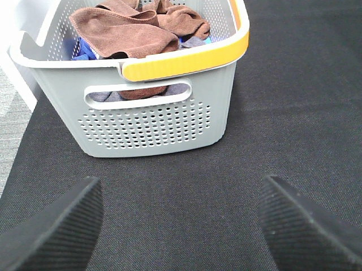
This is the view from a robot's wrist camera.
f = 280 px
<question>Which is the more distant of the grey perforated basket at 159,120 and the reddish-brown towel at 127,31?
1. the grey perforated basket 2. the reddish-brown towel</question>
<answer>2. the reddish-brown towel</answer>
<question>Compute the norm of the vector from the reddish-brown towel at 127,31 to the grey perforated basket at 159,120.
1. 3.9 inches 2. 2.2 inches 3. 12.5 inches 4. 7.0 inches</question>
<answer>4. 7.0 inches</answer>
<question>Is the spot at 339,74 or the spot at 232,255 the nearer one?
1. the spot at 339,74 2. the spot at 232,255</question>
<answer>2. the spot at 232,255</answer>
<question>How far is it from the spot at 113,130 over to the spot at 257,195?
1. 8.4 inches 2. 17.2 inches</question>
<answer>1. 8.4 inches</answer>
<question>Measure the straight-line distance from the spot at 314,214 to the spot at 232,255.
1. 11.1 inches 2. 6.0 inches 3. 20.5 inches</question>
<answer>1. 11.1 inches</answer>
